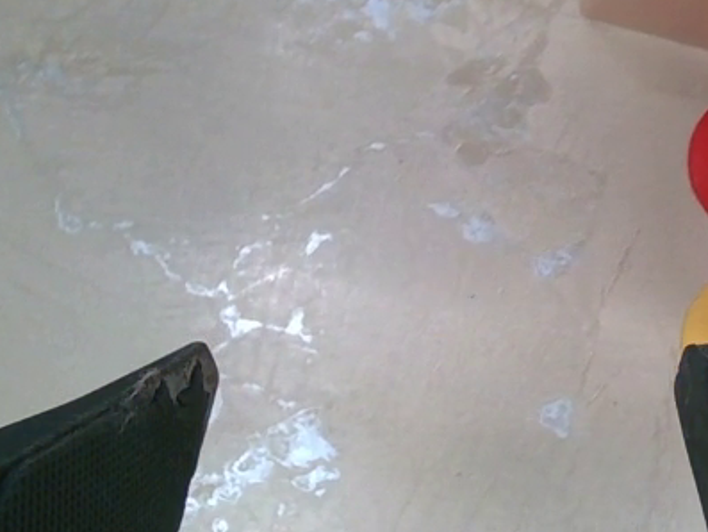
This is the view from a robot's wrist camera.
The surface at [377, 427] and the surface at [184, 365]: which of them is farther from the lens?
Between the surface at [377, 427] and the surface at [184, 365], the more distant from the lens is the surface at [377, 427].
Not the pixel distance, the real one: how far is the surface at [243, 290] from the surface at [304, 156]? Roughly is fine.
The distance from the surface at [243, 290] to the surface at [304, 156] is 7 centimeters.
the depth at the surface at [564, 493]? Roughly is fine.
The surface at [564, 493] has a depth from the camera of 34 centimeters.
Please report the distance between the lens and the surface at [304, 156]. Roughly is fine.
The surface at [304, 156] lies at roughly 36 centimeters from the camera.
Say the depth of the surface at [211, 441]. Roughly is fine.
Seen from the camera, the surface at [211, 441] lies at a depth of 35 centimeters.
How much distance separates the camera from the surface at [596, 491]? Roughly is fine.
From the viewpoint of this photo, the surface at [596, 491] is 33 centimeters away.
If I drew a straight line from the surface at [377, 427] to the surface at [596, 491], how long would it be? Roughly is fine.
A string stretched from the surface at [377, 427] to the surface at [596, 491] would measure 10 centimeters.
